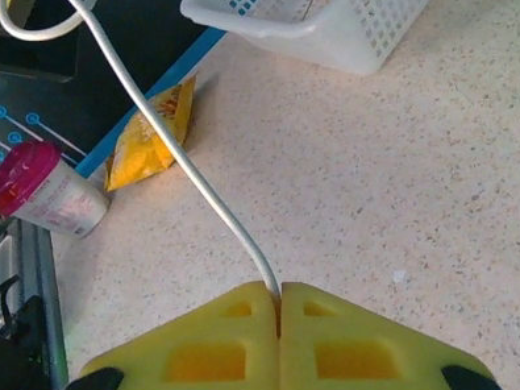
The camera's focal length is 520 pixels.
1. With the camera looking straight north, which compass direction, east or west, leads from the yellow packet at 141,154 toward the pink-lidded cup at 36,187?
west
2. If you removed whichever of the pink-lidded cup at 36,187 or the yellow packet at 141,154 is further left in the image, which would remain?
the yellow packet
